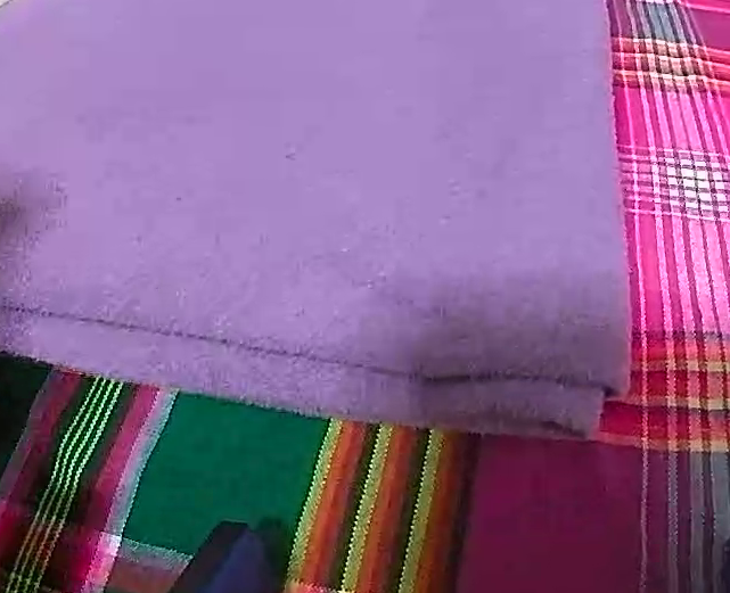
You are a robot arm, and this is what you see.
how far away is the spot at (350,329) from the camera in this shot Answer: 12.3 centimetres
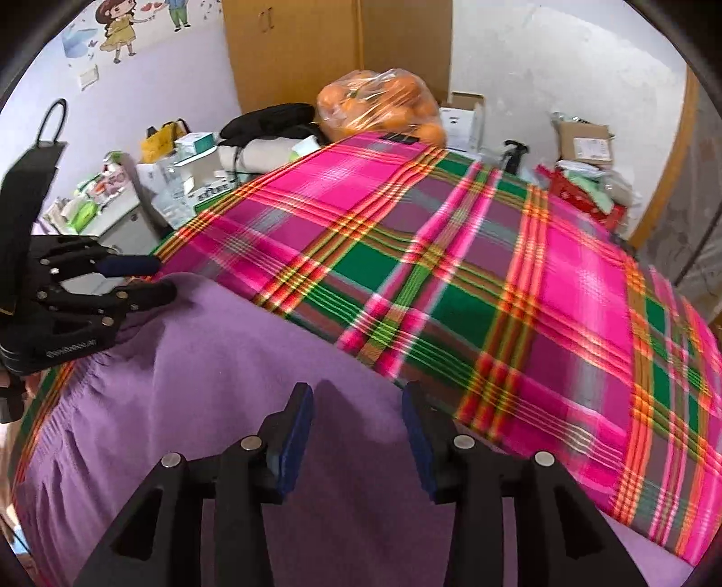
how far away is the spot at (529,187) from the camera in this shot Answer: 25.8 centimetres
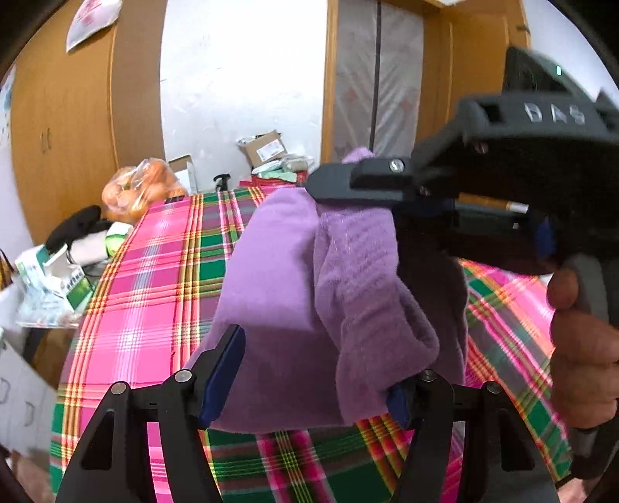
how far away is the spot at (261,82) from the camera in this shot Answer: 101.3 centimetres
